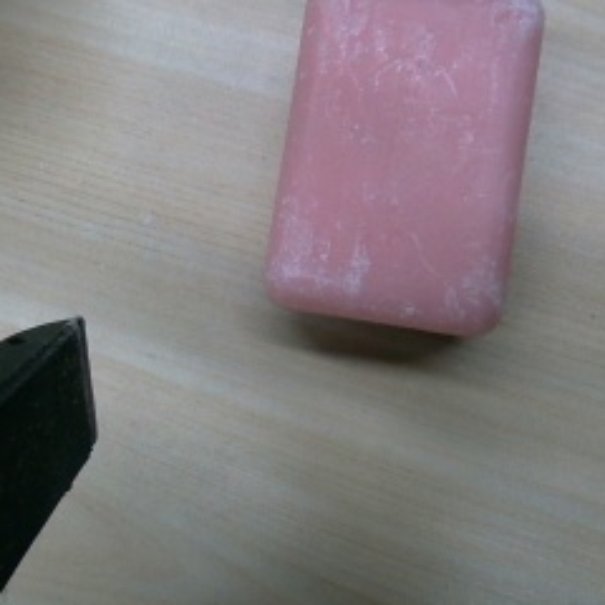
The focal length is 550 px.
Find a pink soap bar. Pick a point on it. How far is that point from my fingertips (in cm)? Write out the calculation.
Where the fingertips would meet: at (349, 334), depth ≈ 11.2 cm
Pink soap bar: at (417, 71), depth ≈ 11.4 cm
Ahead = object depth - fingertip depth = 11.4 - 11.2 = 0.2 cm
Right of the fingertips ≈ 1.4 cm
Down from the fingertips ≈ -5.5 cm
Distance = sqrt(ahead^2 + right^2 + down^2) = sqrt(0.2^2 + 1.4^2 + (-5.5)^2) = 5.7 cm
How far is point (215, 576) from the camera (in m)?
0.146
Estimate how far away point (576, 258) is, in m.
0.140
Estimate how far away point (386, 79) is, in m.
0.115
